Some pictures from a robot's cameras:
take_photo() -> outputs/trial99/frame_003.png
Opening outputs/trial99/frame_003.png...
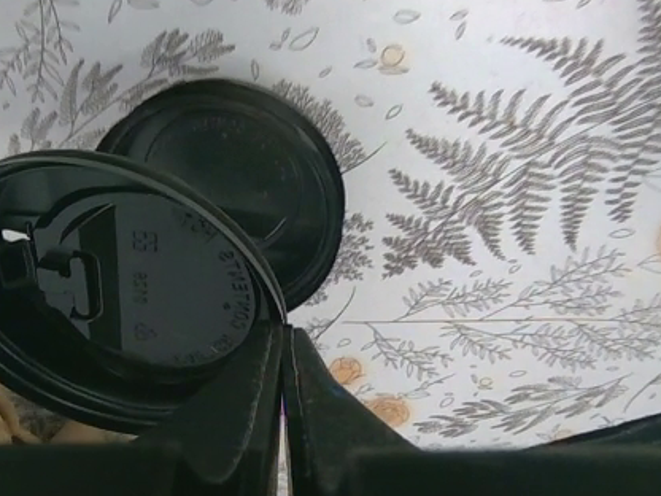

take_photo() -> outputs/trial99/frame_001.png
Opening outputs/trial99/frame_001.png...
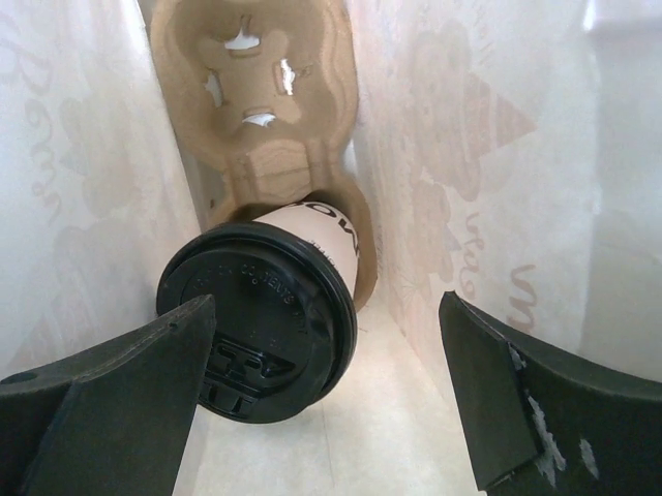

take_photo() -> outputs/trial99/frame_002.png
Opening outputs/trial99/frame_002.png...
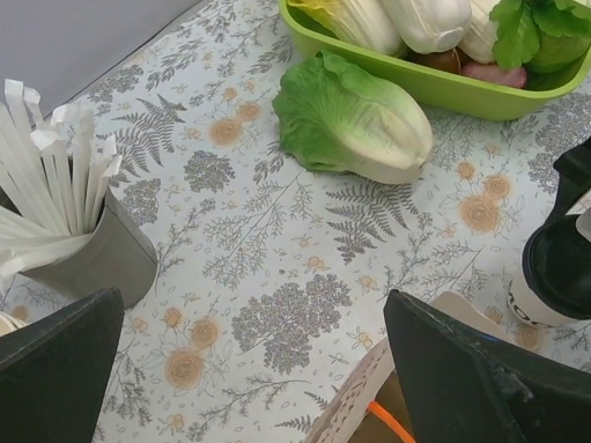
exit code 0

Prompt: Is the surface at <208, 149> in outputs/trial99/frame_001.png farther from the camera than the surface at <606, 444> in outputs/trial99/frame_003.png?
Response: No

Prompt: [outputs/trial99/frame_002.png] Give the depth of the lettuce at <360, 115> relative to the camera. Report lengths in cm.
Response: 47.7

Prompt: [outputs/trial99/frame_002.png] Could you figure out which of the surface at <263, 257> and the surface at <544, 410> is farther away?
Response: surface at <263, 257>

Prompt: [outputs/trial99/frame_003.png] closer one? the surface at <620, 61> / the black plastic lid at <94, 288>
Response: black plastic lid at <94, 288>

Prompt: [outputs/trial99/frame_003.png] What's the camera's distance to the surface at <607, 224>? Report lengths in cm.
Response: 27.2

